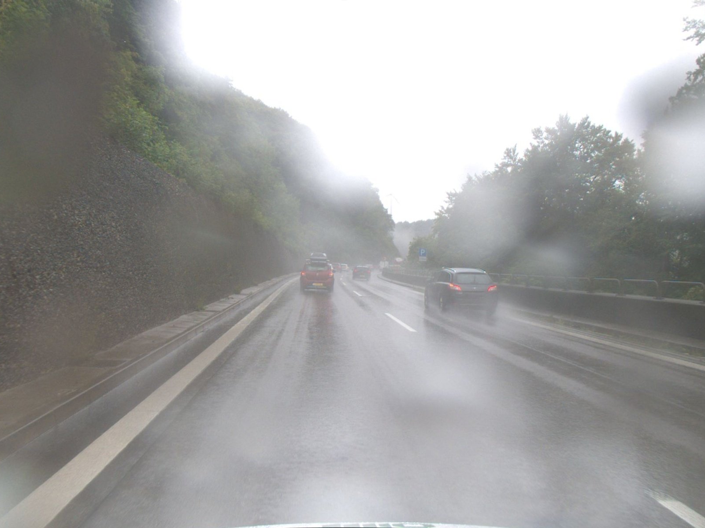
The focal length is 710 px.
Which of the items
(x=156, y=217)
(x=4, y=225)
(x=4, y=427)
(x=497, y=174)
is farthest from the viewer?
(x=497, y=174)

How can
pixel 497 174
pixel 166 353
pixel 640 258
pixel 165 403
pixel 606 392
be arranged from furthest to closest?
pixel 497 174, pixel 640 258, pixel 166 353, pixel 606 392, pixel 165 403

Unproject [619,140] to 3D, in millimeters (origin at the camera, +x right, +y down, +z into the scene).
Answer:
(23486, -10424, 62927)

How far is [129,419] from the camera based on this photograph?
6.88 meters

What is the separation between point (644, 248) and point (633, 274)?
1.84 metres

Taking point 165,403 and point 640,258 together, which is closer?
point 165,403

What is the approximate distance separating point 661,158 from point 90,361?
4354cm

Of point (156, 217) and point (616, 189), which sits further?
point (616, 189)

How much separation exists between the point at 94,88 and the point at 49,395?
13639 mm

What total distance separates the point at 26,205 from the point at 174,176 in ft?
51.2

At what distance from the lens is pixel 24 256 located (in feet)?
27.8

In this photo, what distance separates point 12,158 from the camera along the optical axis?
903 cm

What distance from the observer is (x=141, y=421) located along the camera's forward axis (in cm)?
676

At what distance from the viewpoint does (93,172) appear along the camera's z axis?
12.5 meters

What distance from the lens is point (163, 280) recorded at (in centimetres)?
1580

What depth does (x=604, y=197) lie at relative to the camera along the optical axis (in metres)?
62.6

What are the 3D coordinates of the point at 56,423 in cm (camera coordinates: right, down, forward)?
(-263, 135, 627)

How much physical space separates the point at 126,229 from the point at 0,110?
4.74m

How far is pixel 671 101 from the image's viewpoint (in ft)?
153

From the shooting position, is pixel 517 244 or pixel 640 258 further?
pixel 517 244

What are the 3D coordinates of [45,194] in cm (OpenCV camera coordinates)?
(-425, -92, 976)

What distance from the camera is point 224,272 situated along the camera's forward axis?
26710 millimetres

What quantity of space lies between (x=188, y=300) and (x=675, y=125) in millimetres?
43682
